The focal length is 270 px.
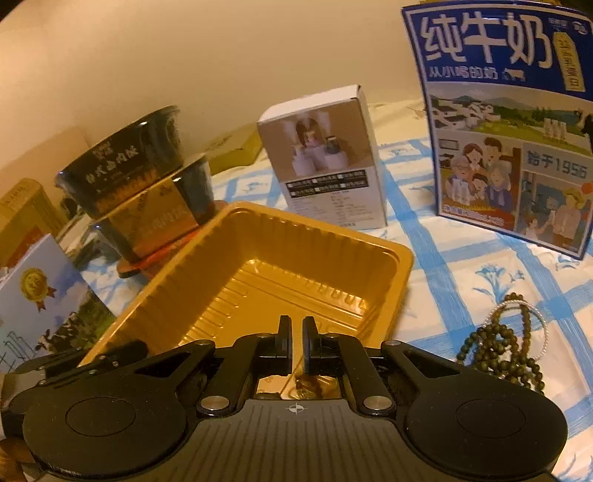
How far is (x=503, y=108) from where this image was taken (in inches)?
7.64

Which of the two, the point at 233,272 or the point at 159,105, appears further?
the point at 159,105

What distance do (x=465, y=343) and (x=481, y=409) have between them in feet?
0.592

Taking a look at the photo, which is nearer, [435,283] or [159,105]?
[435,283]

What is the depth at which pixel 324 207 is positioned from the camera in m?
0.378

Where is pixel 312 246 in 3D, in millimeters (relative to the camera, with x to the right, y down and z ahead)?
(18, -11, 289)

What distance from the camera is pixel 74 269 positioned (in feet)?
1.044

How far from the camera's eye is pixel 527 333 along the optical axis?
17.7 centimetres

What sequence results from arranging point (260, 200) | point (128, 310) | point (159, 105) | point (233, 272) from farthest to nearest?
point (159, 105), point (260, 200), point (233, 272), point (128, 310)

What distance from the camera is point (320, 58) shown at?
88.3 cm

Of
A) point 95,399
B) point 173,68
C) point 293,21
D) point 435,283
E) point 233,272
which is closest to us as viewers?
point 95,399

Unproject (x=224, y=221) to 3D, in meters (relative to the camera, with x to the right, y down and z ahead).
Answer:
(-0.080, -0.039, 0.301)

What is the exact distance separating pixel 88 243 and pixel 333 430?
2.671ft

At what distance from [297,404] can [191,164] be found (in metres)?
0.346

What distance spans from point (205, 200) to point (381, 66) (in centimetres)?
96.7

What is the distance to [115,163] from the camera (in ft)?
0.926

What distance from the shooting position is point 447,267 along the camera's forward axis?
0.277 meters

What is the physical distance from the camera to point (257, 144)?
0.907 metres

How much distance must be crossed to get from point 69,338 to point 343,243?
1.311ft

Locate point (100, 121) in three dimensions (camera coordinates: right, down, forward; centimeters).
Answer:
(-97.7, -67.2, 100.4)

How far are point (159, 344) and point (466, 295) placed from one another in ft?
1.042

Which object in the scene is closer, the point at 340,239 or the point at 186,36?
the point at 340,239

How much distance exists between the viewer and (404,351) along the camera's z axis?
0.081 m
